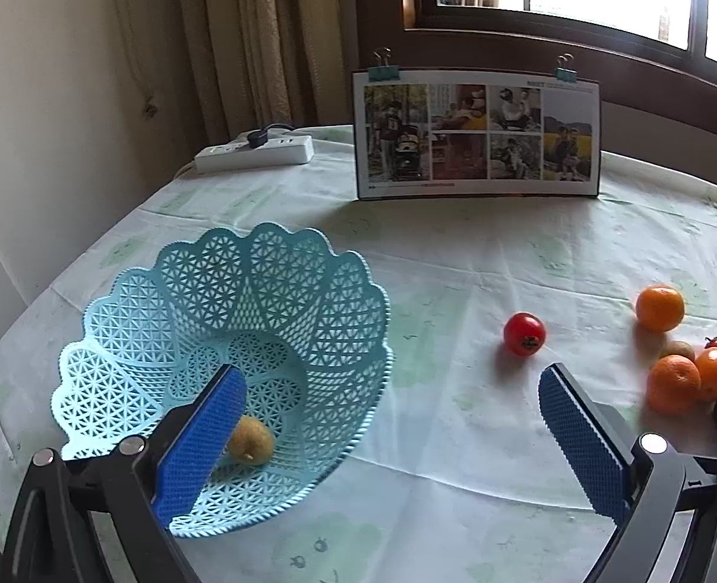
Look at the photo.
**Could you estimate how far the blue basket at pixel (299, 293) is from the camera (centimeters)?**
Measured from the camera, the blue basket at pixel (299, 293) is 25.5 centimeters away.

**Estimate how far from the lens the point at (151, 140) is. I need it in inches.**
The point at (151, 140) sits 27.4 inches from the camera.

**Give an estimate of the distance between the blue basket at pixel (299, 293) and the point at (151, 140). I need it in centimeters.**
From the blue basket at pixel (299, 293) to the point at (151, 140) it is 71.3 centimeters.

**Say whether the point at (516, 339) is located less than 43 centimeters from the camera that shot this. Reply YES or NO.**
YES

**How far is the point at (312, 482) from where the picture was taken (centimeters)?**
The depth of the point at (312, 482) is 13.2 centimeters.

